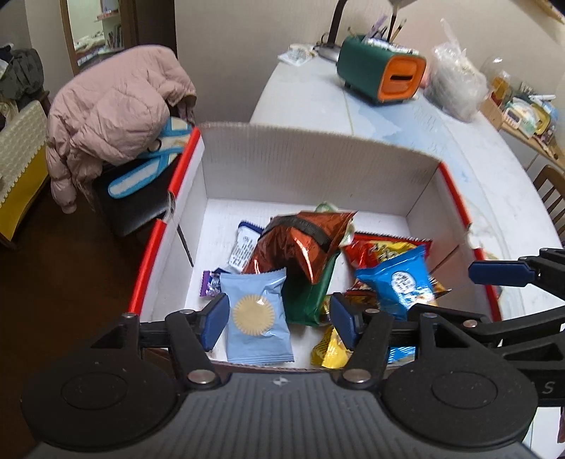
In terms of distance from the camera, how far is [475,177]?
438 mm

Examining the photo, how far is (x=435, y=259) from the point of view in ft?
0.856

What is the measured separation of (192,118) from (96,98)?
433 mm

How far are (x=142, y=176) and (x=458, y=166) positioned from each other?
842mm

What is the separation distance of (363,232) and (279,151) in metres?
0.143

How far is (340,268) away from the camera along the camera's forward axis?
287 mm

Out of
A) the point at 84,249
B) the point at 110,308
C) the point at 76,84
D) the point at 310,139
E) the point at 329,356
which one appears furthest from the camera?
the point at 84,249

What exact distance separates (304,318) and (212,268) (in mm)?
112

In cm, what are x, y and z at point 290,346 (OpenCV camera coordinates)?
(0.9, 9.4, 21.1)

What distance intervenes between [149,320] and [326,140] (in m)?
0.228

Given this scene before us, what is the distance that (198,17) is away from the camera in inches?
29.40

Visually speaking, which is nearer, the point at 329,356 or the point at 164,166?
the point at 329,356

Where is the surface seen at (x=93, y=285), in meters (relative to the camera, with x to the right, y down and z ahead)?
(-0.815, 0.217, 0.931)

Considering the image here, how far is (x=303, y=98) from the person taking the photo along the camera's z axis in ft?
1.676

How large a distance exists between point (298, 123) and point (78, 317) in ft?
3.653

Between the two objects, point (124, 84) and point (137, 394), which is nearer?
point (137, 394)

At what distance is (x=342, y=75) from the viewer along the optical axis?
1.779 feet

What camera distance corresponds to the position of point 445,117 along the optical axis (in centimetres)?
58.8

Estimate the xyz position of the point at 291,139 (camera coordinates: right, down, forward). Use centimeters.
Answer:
(1.2, -9.7, 25.7)

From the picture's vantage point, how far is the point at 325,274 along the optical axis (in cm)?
24.2

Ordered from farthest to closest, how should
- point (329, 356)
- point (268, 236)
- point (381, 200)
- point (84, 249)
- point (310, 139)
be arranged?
point (84, 249), point (381, 200), point (310, 139), point (268, 236), point (329, 356)

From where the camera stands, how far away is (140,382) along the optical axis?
0.052 meters

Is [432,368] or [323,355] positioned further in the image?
[323,355]
